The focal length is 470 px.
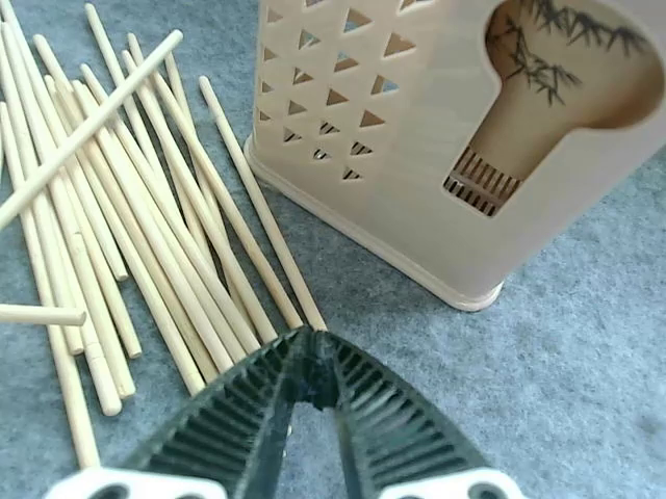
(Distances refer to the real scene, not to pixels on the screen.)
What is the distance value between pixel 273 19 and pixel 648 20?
0.379 ft

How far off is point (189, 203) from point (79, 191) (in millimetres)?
43

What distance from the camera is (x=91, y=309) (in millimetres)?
171

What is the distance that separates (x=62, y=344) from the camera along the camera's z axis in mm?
164

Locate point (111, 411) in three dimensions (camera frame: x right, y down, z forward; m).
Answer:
(-0.077, 0.053, 0.156)

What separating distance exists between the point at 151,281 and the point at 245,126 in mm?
102

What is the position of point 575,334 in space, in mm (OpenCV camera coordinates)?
(111, 40, 227)

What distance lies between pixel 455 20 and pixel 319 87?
59 mm

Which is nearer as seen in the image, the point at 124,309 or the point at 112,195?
the point at 124,309

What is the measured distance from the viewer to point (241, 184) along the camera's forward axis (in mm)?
226

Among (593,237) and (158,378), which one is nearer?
(158,378)

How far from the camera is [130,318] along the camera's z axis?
0.584 feet

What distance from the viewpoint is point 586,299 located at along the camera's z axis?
240 millimetres

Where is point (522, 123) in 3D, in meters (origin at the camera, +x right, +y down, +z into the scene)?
(0.055, -0.040, 0.146)

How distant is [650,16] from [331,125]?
0.11m

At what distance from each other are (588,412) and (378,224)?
0.12 meters

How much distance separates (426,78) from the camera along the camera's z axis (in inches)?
5.88

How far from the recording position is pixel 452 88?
0.15 meters

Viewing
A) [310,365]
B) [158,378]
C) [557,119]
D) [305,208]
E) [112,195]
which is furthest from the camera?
[305,208]

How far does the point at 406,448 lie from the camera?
8.4 centimetres

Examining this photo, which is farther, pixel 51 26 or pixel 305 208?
pixel 51 26

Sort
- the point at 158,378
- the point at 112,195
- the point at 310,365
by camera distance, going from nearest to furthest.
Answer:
the point at 310,365
the point at 158,378
the point at 112,195

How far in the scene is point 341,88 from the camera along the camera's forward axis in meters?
0.17
